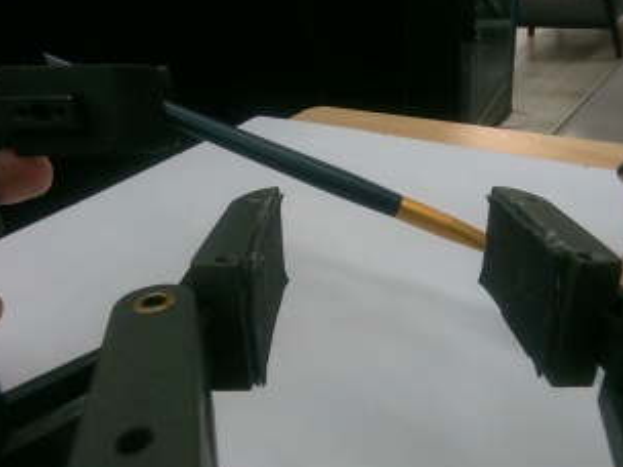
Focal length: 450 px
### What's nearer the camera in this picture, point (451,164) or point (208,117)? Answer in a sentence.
It looks like point (208,117) is nearer.

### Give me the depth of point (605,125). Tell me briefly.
Depth: 1930 millimeters.

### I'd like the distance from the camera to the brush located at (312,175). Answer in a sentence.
It's about 134 millimeters away.

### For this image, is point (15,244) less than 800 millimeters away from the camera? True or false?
True

